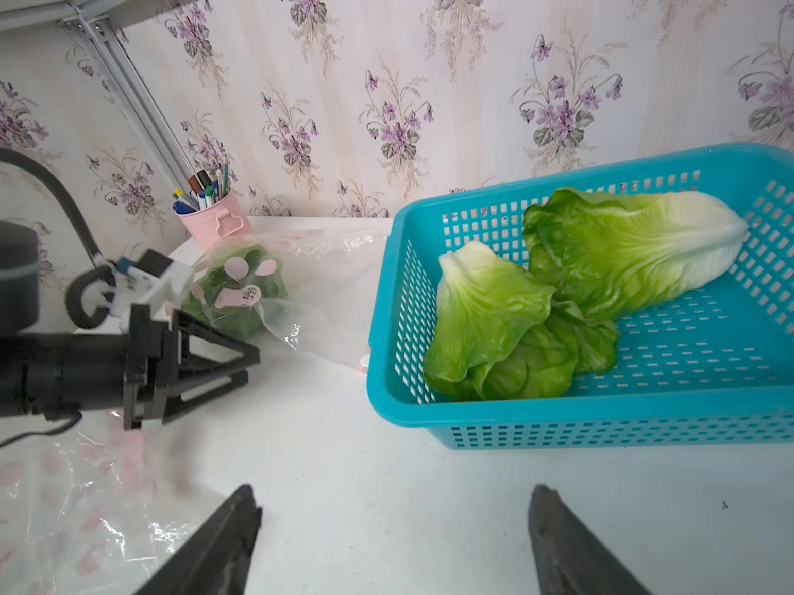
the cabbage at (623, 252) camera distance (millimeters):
299
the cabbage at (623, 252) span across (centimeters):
10
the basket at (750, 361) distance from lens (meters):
0.28
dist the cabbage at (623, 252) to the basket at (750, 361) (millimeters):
127
